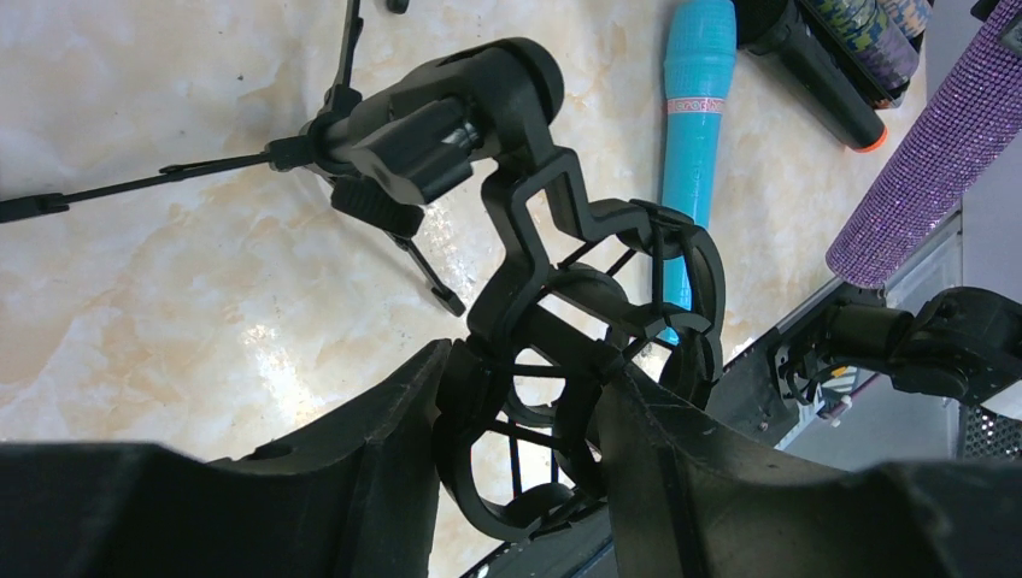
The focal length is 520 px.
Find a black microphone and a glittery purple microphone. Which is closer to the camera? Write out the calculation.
Black microphone: pixel (779, 41), depth ≈ 36.2 cm
Glittery purple microphone: pixel (967, 127), depth ≈ 24.1 cm
Compare the depths: 24.1 < 36.2
Closer: glittery purple microphone
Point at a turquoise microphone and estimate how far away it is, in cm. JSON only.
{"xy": [700, 41], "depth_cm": 32.6}
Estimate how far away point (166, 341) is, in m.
0.231
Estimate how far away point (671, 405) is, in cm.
9.7
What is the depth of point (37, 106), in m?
0.197
